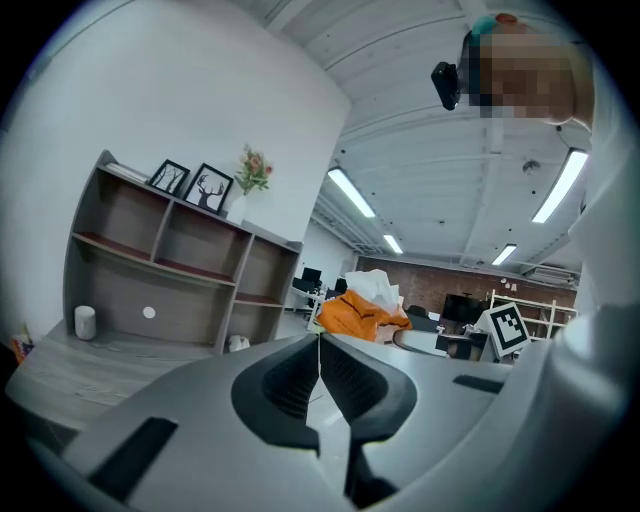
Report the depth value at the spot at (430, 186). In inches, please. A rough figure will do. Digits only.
77
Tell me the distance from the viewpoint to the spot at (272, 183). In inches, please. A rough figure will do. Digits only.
29
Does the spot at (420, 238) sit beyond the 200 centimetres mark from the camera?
yep
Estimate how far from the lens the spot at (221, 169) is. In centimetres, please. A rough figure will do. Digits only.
55
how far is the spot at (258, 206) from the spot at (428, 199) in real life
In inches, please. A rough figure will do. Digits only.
111
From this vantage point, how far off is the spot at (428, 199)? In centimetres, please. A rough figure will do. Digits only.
225
